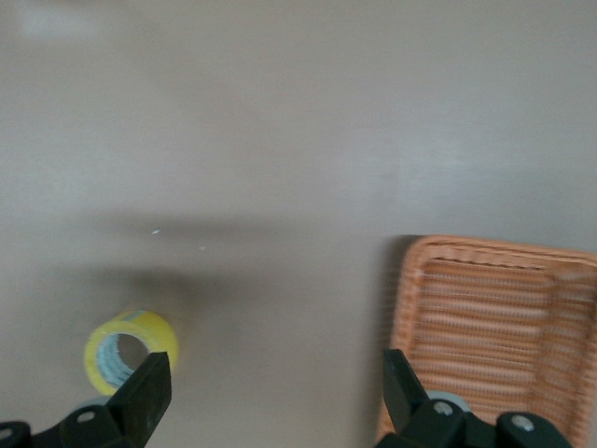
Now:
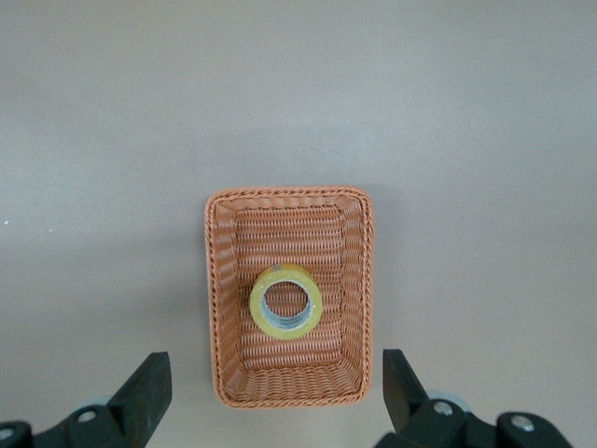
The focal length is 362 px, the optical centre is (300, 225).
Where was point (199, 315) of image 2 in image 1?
[355, 373]
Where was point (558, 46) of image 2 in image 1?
out of view
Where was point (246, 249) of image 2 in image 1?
[429, 304]
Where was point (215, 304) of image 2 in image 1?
hidden
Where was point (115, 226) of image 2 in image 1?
[278, 255]
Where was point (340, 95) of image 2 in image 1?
[570, 141]
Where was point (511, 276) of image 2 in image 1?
out of view
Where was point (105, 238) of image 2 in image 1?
[264, 267]
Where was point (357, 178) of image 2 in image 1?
[573, 241]
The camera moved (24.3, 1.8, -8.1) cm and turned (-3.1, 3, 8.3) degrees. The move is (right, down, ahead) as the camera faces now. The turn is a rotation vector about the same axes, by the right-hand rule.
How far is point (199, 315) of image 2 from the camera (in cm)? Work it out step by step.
Match in image 1: (355, 373)
Lens distortion: small
With the camera's turn undone = (355, 373) rotated by (3.1, -3, -8.3) degrees = (354, 342)
Shift in x = 354 − 199 = 155 px
Pixels from centre = 354 − 300 = 54 px
Depth = (focal length × move right − pixels from centre × move ahead) / shift = (362 × 24.3 − 54 × (-8.1)) / 155 = (8796.6 − (-437.4)) / 155 = 9234 / 155 = 59.6 cm
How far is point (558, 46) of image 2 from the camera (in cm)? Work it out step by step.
Match in image 1: out of view, so can't triangulate
Depth by eye ≈ 54.7 cm
